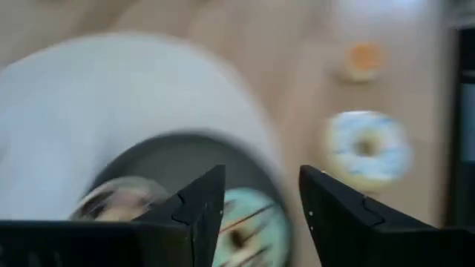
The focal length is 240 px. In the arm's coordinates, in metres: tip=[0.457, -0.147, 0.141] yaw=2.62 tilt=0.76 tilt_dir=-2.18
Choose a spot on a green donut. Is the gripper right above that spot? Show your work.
Green donut: pixel (249, 231)
Where the gripper would land: (244, 205)
Gap right in the picture ~ 0.004 m
Gap up in the picture ~ -0.019 m
Picture right, in the arm's axes = (cos(yaw), sin(yaw)) = (cos(2.62), sin(2.62)) = (-0.867, 0.498)
Picture up, in the arm's axes = (-sin(yaw), cos(yaw)) = (-0.498, -0.867)
Move = gap right * picture right + gap up * picture up = 0.004 * (-0.867, 0.498) + (-0.019) * (-0.498, -0.867) = (0.006, 0.018) m
New position = tip + move = (0.457, -0.147) + (0.006, 0.018) = (0.463, -0.129) m
Distance to move = sqrt(0.006**2 + 0.018**2) = 0.019 m
Lined up (within 0.02 m)? 0.019 < 0.02, so yes
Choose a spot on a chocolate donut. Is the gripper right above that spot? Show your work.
Chocolate donut: pixel (111, 204)
Where the gripper would land: (244, 205)
Gap right in the picture ~ -0.103 m
Gap up in the picture ~ 0.001 m
Picture right, in the arm's axes = (cos(yaw), sin(yaw)) = (cos(2.62), sin(2.62)) = (-0.867, 0.498)
Picture up, in the arm's axes = (-sin(yaw), cos(yaw)) = (-0.498, -0.867)
Move = gap right * picture right + gap up * picture up = -0.103 * (-0.867, 0.498) + 0.001 * (-0.498, -0.867) = (0.089, -0.052) m
New position = tip + move = (0.457, -0.147) + (0.089, -0.052) = (0.546, -0.199) m
Distance to move = sqrt(0.089**2 + (-0.052)**2) = 0.103 m
Lined up (within 0.02 m)? 0.103 >= 0.02, so no
